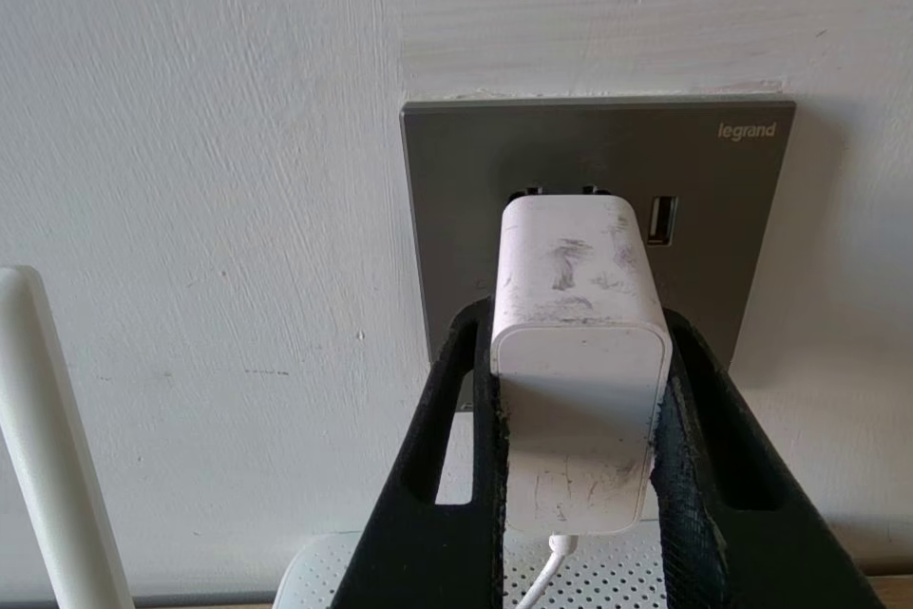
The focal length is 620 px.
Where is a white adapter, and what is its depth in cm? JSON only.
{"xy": [582, 350], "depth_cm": 10.4}
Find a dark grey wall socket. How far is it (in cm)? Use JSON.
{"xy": [684, 155], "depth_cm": 14.9}
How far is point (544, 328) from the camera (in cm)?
10.2
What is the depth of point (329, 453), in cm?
21.8
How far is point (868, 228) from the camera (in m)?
0.174
